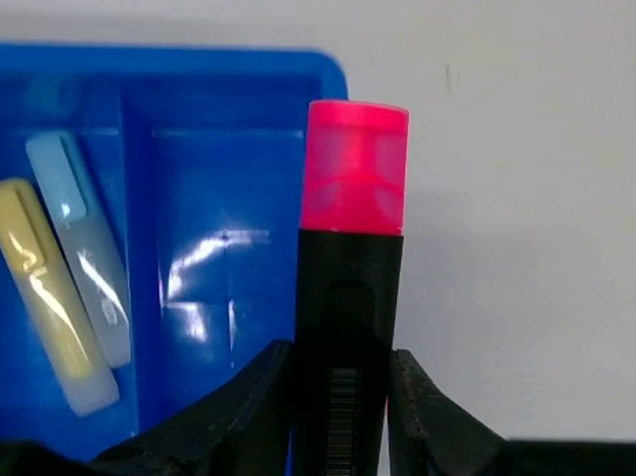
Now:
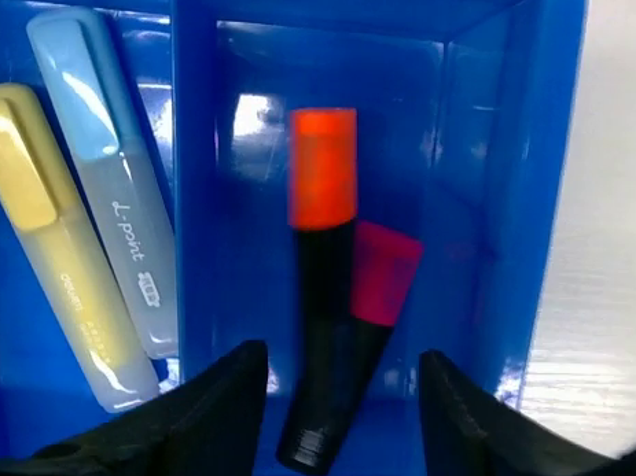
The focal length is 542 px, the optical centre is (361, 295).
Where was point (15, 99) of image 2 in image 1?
[19, 187]
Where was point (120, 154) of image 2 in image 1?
[86, 218]
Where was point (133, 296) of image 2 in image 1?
[98, 320]
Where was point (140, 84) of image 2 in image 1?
[102, 177]
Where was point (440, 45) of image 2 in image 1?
[301, 133]
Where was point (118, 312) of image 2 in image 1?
[87, 332]
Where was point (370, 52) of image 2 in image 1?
[255, 143]
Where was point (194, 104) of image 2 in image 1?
[136, 176]
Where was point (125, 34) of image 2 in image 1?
[91, 147]
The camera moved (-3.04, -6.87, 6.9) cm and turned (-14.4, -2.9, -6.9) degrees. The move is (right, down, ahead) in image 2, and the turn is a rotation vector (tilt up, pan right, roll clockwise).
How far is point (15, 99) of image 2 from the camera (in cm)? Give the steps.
Same point in image 1: (19, 187)
Lens distortion: small
Corrected for the turn = (19, 187) rotated by (14.4, 2.9, 6.9) degrees = (50, -2)
Parallax in y = -2 - 99 = -101 px
Pixels from centre = -2 - 295 = -297 px
Depth = (focal length * move down - pixels from centre * move ahead) / parallax = (542 * (-6.87) - (-297) * 6.9) / (-101) = (-3723.54 - (-2049.3)) / (-101) = -1674.24 / (-101) = 16.6 cm
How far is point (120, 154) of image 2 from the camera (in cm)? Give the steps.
Same point in image 1: (86, 218)
Lens distortion: small
Corrected for the turn = (86, 218) rotated by (14.4, 2.9, 6.9) degrees = (120, 41)
Parallax in y = 41 - 154 = -113 px
Pixels from centre = 41 - 295 = -254 px
Depth = (focal length * move down - pixels from centre * move ahead) / parallax = (542 * (-6.87) - (-254) * 6.9) / (-113) = (-3723.54 - (-1752.6)) / (-113) = -1970.94 / (-113) = 17.4 cm
